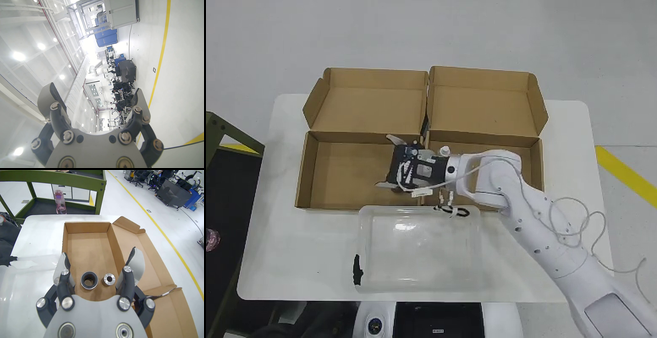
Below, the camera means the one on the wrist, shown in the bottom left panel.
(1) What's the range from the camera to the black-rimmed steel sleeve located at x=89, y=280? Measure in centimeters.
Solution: ~27.5 cm.
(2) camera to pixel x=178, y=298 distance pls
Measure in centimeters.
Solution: ~28.9 cm.
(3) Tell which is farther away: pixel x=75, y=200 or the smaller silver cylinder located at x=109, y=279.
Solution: Pixel x=75, y=200.
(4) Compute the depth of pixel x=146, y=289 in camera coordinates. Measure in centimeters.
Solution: ~26.1 cm.
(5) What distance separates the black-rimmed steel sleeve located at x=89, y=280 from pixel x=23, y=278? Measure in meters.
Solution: ~0.238 m.
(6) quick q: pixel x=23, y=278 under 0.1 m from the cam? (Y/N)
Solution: N.
